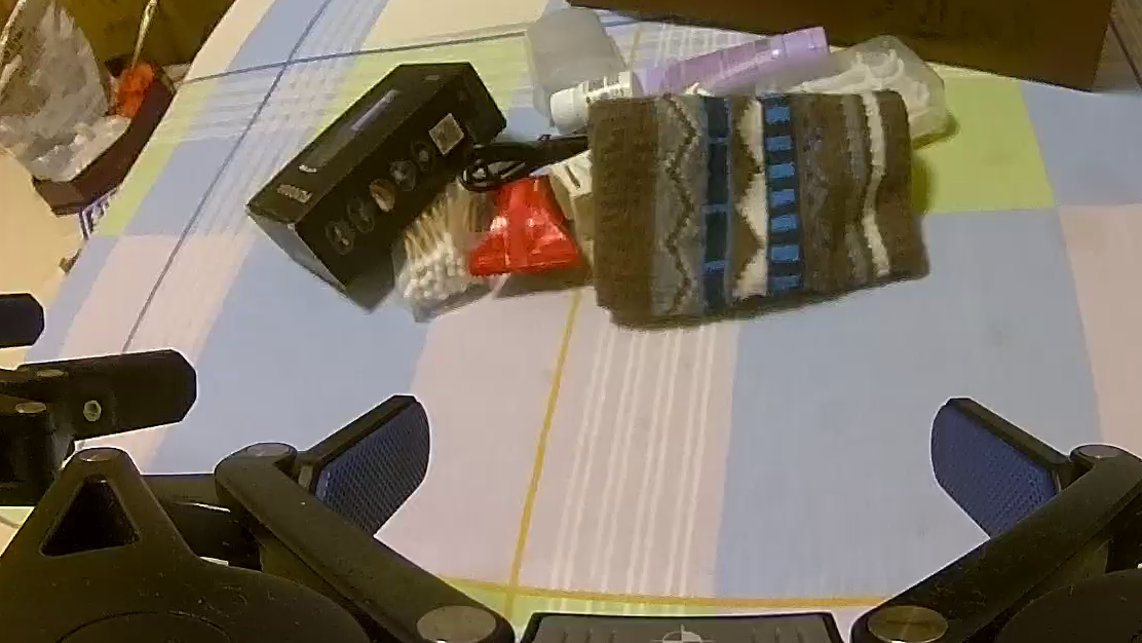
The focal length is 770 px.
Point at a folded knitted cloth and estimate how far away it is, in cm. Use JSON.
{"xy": [755, 209], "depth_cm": 32.4}
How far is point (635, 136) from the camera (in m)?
0.311
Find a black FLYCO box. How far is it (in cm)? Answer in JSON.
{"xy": [379, 178], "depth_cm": 35.7}
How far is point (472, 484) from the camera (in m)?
0.296
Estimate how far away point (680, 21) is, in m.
0.478
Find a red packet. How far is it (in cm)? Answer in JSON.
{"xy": [524, 233], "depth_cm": 34.4}
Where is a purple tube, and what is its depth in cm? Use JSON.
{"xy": [735, 58], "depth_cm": 40.8}
